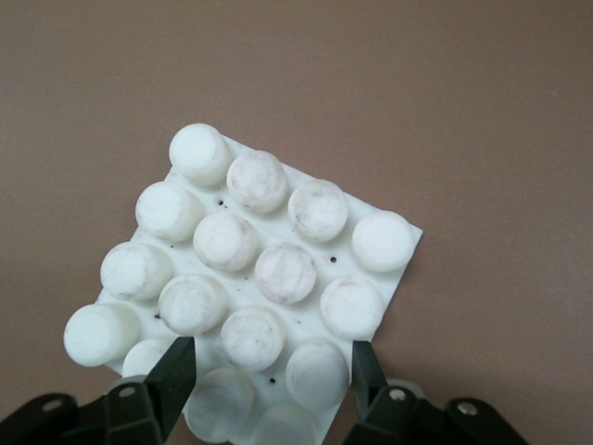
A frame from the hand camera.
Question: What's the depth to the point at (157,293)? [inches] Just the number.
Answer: 6.2

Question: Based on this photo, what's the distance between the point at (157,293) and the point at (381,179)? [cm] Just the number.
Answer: 12.0

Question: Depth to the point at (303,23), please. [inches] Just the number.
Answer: 8.0

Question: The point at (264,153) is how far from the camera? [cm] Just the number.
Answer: 15.9

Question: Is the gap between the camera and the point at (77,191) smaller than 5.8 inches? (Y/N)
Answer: N

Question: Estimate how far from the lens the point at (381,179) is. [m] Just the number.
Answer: 0.183

